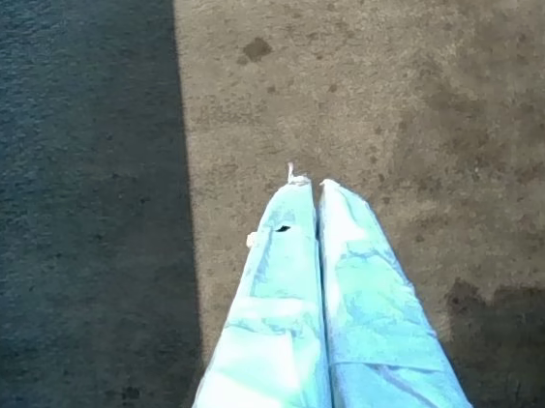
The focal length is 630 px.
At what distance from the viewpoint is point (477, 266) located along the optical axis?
560mm

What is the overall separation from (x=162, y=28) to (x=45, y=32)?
4.09 inches

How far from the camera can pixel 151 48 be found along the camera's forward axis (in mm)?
560

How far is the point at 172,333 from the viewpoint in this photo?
557 mm

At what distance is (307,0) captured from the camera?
22.06 inches

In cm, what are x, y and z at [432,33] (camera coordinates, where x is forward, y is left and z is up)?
(56.0, -13.9, 14.9)

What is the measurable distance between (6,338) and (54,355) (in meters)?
0.05

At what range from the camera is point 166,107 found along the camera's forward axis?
0.56 m

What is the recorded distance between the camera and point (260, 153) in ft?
1.84

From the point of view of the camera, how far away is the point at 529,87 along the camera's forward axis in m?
0.56

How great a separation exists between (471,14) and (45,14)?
375 mm

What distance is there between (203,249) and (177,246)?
24mm

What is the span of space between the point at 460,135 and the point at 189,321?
0.29m

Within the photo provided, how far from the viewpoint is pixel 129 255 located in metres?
0.56

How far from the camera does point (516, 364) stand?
560 millimetres

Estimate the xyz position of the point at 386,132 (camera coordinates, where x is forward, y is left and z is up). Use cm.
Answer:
(56.0, -10.0, 6.2)

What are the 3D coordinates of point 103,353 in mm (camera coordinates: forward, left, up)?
(555, 153, -135)

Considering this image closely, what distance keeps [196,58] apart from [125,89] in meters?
0.07
